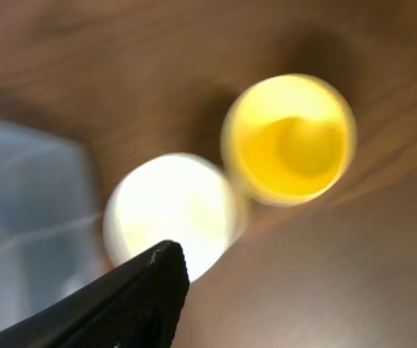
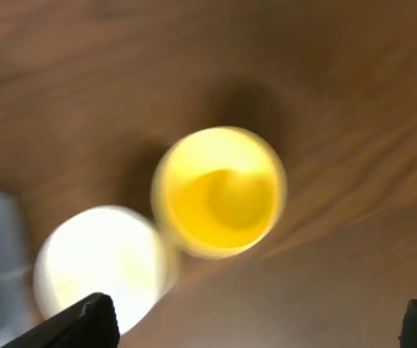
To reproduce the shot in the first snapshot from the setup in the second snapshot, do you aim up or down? down
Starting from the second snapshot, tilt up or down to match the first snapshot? down
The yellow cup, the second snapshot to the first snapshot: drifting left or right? right
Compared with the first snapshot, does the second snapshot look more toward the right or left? right
